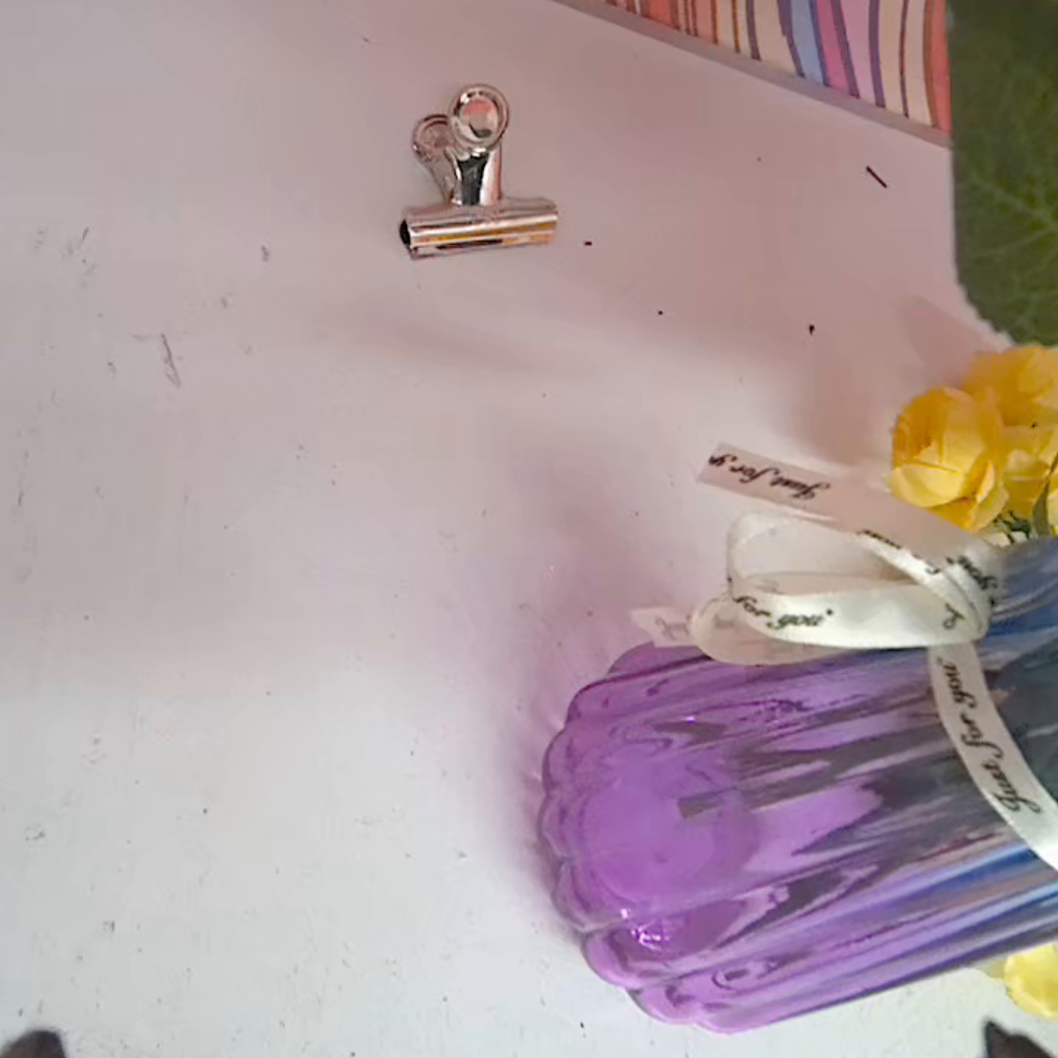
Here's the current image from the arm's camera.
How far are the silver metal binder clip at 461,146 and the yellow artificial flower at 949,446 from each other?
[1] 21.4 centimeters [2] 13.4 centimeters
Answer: 1
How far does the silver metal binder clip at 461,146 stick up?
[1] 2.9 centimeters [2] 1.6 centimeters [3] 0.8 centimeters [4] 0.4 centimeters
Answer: 1
